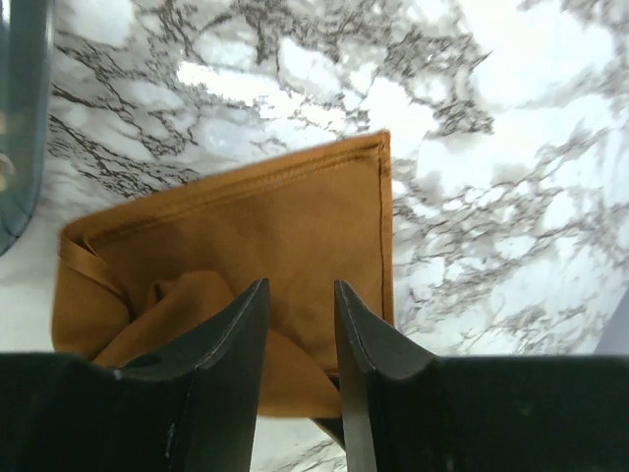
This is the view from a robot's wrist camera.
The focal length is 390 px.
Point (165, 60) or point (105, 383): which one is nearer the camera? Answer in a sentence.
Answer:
Of point (165, 60) and point (105, 383), the camera is closer to point (105, 383).
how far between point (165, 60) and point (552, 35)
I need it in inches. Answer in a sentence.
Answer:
The distance separating point (165, 60) and point (552, 35) is roughly 11.1 inches.
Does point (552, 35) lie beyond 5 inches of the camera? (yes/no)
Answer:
Yes.
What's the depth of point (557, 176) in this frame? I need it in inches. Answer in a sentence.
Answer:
Looking through the camera, point (557, 176) is about 14.5 inches away.
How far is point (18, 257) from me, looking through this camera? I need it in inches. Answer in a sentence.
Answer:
Point (18, 257) sits 5.9 inches from the camera.
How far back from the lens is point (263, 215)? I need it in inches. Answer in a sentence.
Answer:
The depth of point (263, 215) is 8.0 inches.
